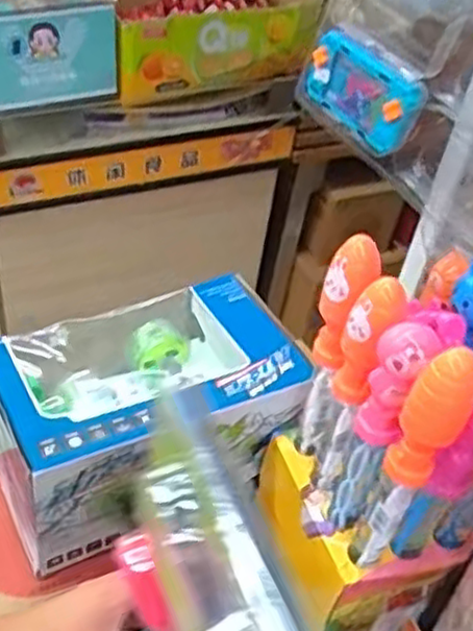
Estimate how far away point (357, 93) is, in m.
0.695
